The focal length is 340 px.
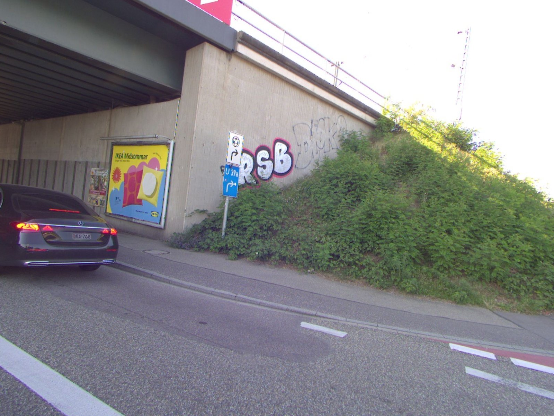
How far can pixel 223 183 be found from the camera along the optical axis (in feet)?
37.2

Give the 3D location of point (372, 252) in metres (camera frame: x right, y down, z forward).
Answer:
(2.54, 1.13, 9.06)

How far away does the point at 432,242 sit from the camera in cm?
830

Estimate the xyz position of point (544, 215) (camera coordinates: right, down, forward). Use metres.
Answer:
(7.90, 0.21, 10.12)

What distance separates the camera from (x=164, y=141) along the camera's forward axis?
11425 millimetres

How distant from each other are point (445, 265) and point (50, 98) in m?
16.8

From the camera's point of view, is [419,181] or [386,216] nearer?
[386,216]

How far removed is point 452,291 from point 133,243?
847cm

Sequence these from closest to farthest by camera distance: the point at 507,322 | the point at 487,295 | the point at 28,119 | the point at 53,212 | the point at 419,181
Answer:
the point at 53,212 < the point at 507,322 < the point at 487,295 < the point at 419,181 < the point at 28,119

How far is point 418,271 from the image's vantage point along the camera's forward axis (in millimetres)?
8314

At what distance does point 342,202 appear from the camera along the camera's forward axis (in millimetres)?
10591

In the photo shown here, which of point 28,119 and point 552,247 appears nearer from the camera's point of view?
point 552,247

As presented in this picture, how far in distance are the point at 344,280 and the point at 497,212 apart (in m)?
4.76

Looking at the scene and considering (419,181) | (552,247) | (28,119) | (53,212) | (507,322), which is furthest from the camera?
(28,119)

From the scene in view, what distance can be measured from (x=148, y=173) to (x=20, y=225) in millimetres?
6603

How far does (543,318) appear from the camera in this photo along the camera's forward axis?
23.1 feet

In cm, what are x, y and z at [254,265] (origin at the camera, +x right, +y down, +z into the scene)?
(-57, 139, 856)

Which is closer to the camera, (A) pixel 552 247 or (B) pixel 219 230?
(A) pixel 552 247

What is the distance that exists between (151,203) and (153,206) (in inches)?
6.6

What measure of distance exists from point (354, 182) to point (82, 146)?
466 inches

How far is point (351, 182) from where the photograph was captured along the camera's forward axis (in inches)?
435

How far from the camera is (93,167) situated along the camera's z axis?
46.8ft

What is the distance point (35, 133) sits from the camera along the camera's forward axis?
18388 millimetres
